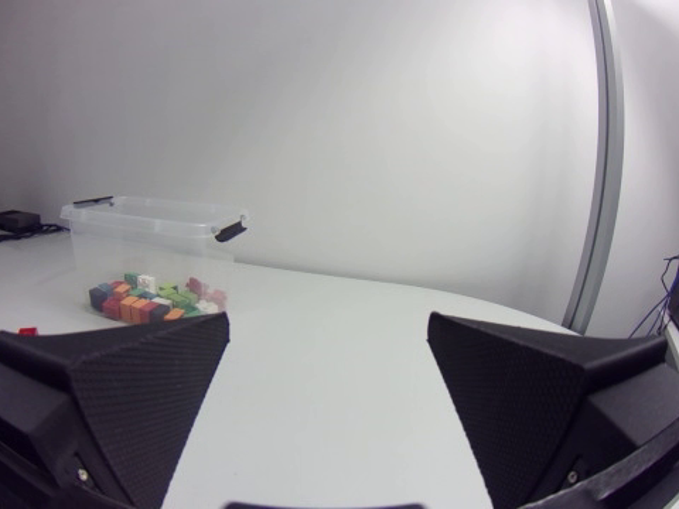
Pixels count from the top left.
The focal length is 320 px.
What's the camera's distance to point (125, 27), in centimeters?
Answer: 66.2 cm, roughly.
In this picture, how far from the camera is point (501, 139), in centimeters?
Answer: 72.2 cm or so.
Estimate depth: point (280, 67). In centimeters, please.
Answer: Close to 70.2 cm.
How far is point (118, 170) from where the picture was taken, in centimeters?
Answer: About 78.1 cm.
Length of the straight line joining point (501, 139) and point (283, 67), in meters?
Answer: My estimate is 0.589 m.
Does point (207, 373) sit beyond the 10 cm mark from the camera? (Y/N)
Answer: N
